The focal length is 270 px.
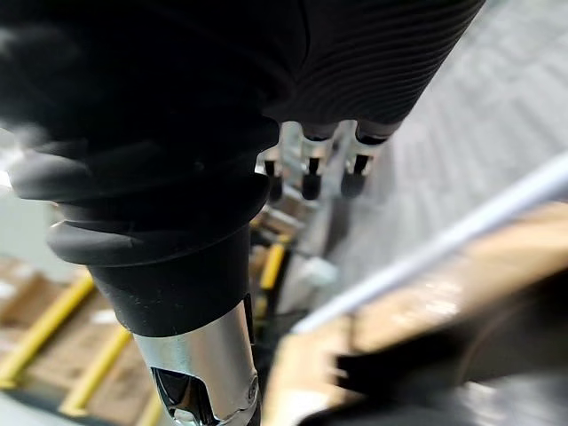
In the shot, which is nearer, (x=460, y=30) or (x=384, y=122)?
(x=460, y=30)

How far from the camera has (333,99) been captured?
81 millimetres

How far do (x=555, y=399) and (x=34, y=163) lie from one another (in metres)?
0.184

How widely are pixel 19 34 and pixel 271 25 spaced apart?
0.040 metres

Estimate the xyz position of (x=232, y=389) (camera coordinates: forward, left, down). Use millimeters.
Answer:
(91, 15, 56)

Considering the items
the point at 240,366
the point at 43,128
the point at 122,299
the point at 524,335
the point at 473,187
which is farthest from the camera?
the point at 473,187

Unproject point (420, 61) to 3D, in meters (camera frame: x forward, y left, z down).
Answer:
(0.065, -0.035, -0.040)

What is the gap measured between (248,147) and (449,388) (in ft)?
0.517

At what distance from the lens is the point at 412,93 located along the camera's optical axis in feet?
0.256

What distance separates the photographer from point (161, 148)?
52 mm

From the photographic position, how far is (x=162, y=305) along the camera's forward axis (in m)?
0.070

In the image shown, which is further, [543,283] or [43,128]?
[543,283]

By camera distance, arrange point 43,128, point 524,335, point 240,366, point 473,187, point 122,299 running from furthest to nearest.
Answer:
1. point 473,187
2. point 524,335
3. point 240,366
4. point 122,299
5. point 43,128

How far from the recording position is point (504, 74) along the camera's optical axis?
971 mm

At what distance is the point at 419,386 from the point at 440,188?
1.057m

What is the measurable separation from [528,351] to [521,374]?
1.1cm

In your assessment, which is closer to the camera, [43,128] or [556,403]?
[43,128]

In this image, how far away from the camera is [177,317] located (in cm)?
7.2

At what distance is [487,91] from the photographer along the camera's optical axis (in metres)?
1.018

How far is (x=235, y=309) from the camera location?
8.1 cm

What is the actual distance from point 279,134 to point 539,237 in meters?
0.125

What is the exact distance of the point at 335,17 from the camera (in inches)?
2.20

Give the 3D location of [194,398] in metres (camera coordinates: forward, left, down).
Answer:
(0.088, 0.027, 0.058)
